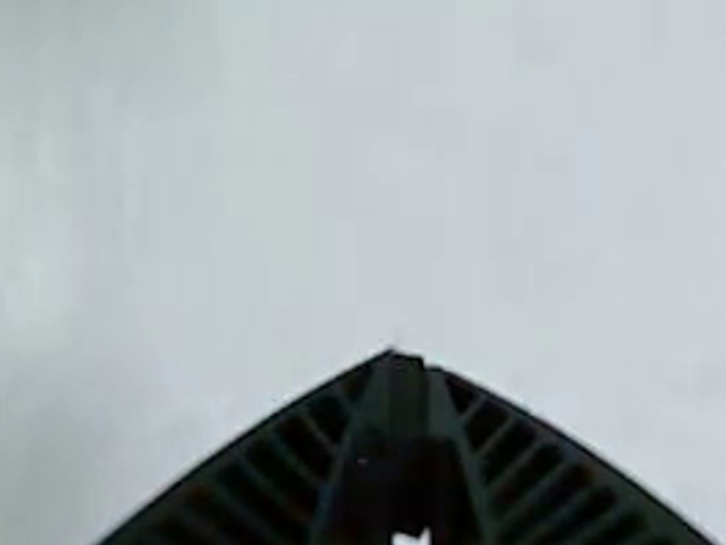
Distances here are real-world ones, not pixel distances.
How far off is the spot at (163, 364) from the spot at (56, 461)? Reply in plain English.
I'd say 1.0 inches.
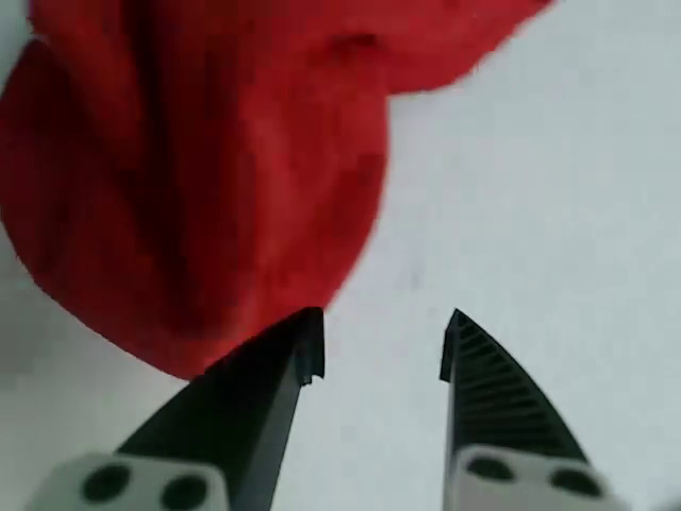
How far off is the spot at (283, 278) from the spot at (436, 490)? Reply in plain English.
I'd say 4.8 inches.
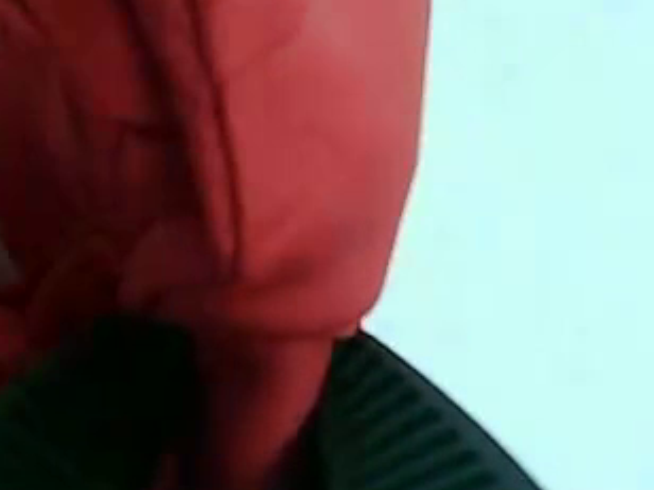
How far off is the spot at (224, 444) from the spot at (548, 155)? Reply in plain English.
I'd say 3.9 inches.
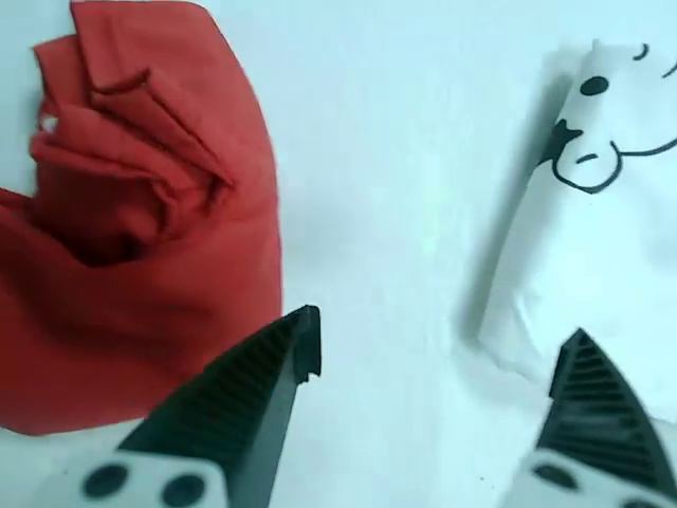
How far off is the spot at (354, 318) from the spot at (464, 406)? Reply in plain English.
I'd say 2.4 inches.
